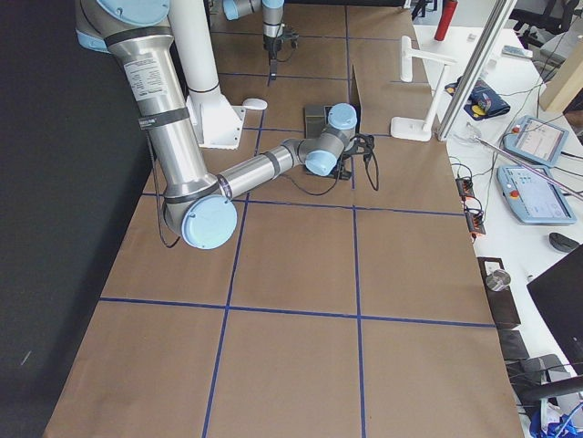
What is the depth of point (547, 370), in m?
0.998
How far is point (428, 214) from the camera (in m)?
1.220
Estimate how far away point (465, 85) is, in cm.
122.4
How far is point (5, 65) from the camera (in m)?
0.713
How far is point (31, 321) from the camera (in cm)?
88.9
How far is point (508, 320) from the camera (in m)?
1.041
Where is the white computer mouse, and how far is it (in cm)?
(252, 103), 155.3 cm
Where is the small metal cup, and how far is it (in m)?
(498, 279), 1.086 m
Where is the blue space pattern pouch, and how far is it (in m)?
(483, 102), 1.720 m
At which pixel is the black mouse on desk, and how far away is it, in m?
(562, 243), 1.249 m
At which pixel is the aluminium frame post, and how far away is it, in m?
(498, 15), 1.023 m
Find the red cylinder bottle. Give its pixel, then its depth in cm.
(447, 15), 201.2 cm
